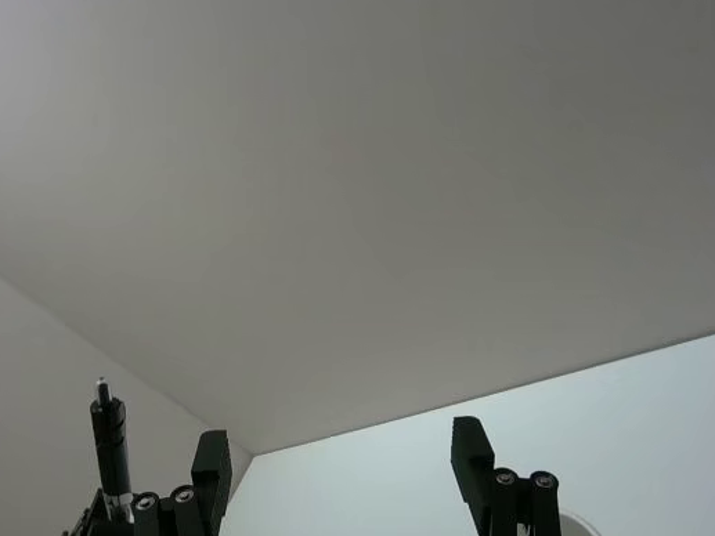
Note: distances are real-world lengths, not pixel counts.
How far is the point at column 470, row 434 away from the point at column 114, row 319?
That's roughly 695 mm.
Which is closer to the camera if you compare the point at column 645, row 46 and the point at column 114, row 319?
The point at column 645, row 46 is closer to the camera.
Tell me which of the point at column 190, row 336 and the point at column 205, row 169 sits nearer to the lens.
That would be the point at column 205, row 169.
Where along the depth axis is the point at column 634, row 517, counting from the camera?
The camera is 399 mm from the point at column 634, row 517.
